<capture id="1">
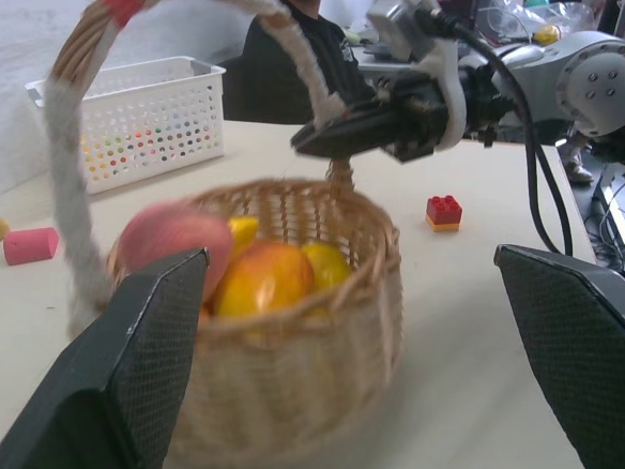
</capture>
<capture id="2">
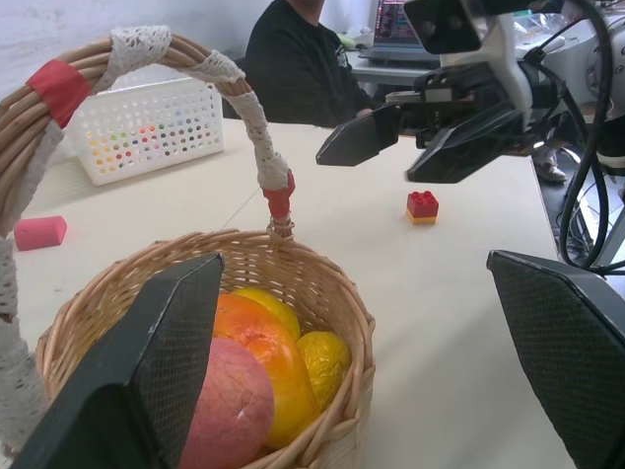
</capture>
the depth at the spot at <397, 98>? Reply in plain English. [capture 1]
Close to 11.0 inches.

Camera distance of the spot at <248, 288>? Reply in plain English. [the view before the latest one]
Somewhere near 10.0 inches.

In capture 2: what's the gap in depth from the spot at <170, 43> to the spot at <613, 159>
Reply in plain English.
Something like 4.4 inches.

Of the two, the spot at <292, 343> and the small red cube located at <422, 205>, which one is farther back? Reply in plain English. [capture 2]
The small red cube located at <422, 205>, it's more distant.

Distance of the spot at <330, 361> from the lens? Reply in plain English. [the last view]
9.9 inches or so.

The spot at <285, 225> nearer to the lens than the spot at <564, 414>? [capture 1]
No

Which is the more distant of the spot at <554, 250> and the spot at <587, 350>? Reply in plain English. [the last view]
It would be the spot at <554, 250>.

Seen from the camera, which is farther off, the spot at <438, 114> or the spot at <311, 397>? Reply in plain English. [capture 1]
The spot at <438, 114> sits farther back.

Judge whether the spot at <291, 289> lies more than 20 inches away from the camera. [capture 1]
No

